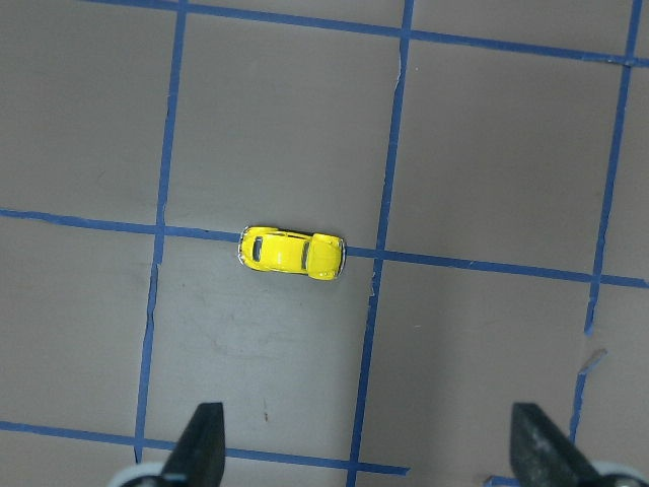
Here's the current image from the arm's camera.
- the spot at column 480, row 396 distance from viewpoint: 52.4 centimetres
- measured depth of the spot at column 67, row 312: 51.6 centimetres
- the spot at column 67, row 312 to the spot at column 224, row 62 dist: 32.4 centimetres
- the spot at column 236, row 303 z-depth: 51.8 centimetres
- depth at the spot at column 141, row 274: 51.5 centimetres
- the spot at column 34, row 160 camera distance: 50.8 centimetres
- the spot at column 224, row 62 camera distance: 50.5 centimetres
